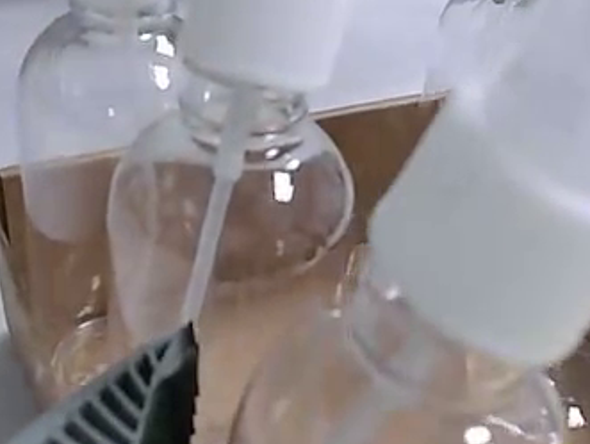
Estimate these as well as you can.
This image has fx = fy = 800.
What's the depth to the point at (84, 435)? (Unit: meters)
About 0.093 m from the camera.
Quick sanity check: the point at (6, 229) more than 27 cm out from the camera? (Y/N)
N
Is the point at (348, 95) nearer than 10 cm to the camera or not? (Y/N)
N
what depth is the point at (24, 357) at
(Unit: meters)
It's roughly 0.197 m from the lens.
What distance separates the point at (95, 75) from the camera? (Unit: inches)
5.6 in.
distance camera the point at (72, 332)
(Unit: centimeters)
It's roughly 19.3 cm from the lens.
